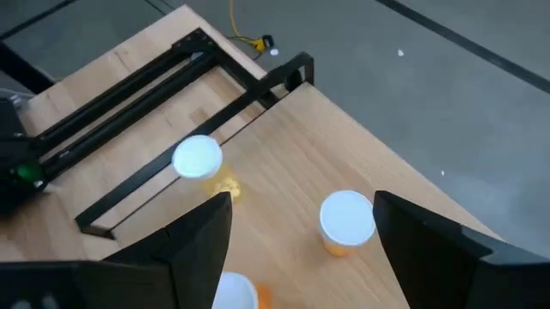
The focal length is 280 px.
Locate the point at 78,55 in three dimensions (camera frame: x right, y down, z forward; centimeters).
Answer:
(-131.6, -64.6, 179.7)

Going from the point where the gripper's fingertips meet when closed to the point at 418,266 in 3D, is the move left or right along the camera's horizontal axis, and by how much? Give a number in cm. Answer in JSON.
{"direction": "right", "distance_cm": 2.8}

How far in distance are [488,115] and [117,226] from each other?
1563mm

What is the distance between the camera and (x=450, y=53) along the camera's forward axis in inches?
58.41

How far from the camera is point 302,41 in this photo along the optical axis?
5.427 feet

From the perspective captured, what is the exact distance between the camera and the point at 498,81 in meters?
1.370

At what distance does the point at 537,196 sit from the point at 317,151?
1.361m

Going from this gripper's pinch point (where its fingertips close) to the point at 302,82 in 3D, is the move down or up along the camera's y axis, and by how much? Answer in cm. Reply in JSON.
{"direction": "up", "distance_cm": 8.3}

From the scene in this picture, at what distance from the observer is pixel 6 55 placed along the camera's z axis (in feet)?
3.126

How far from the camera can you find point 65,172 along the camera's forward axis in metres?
0.411

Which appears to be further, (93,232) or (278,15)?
(278,15)

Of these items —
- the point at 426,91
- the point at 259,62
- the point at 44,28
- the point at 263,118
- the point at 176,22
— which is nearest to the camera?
the point at 263,118

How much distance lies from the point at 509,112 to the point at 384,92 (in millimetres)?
565

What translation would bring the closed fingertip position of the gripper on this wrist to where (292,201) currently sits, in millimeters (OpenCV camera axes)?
(-2, 15, 91)

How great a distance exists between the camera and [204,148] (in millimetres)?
156

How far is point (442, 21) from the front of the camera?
5.219 ft

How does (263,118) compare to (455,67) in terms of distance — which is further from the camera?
(455,67)

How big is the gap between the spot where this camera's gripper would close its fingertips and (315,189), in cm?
9.4

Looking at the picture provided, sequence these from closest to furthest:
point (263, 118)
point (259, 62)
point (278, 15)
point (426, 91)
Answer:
point (263, 118) < point (426, 91) < point (259, 62) < point (278, 15)

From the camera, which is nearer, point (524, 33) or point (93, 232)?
point (93, 232)

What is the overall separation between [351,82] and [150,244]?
1.527 meters

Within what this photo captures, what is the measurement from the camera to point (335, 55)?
5.176 feet

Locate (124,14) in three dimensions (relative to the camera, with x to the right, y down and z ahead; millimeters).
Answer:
(-1095, -981, 1930)

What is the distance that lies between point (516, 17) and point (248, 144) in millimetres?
2010

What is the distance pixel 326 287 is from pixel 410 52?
164.1cm

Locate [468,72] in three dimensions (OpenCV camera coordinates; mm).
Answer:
(961, -421, 1416)

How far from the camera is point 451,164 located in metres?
1.220
